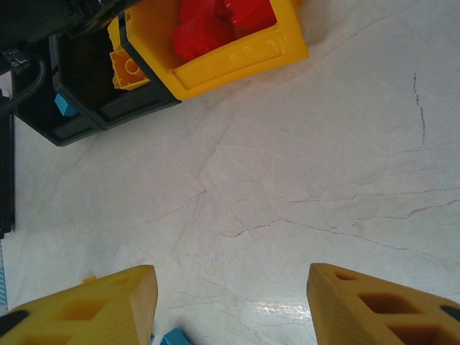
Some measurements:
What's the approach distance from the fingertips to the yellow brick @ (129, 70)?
199 millimeters

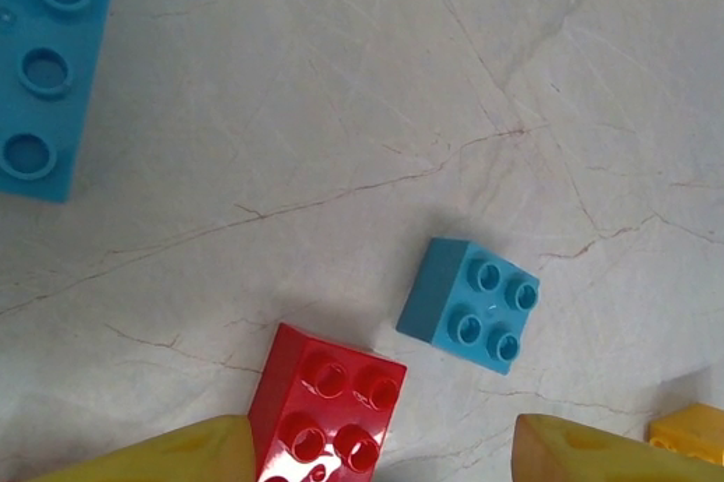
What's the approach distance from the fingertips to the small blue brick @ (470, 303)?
65 millimeters

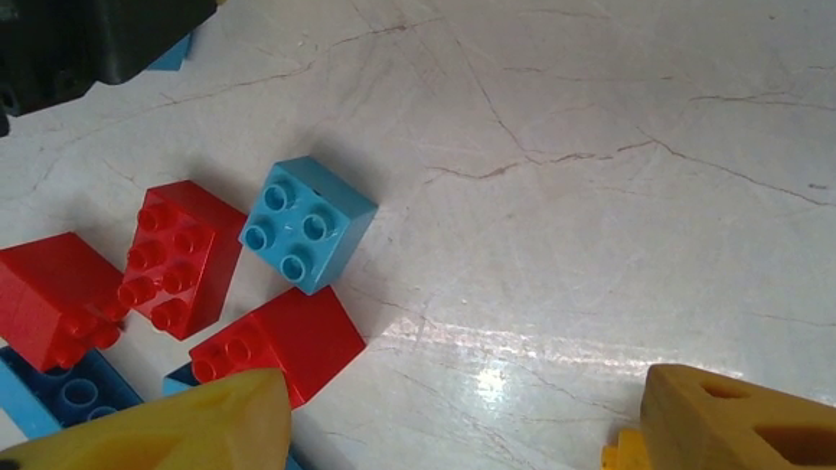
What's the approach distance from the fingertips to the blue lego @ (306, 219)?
82 millimeters

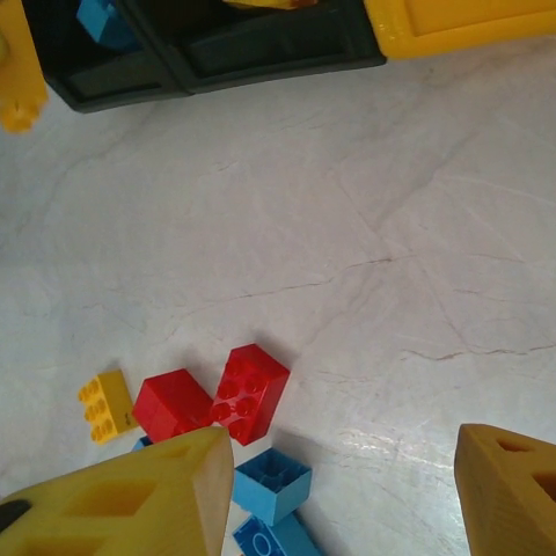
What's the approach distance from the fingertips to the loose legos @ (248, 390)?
130 millimeters

